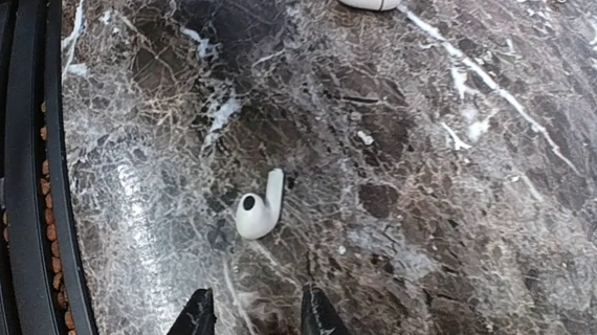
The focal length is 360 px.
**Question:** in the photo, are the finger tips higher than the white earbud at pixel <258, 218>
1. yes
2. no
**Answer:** 2

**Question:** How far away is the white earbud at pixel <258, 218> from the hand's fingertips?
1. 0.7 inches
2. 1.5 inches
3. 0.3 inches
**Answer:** 2

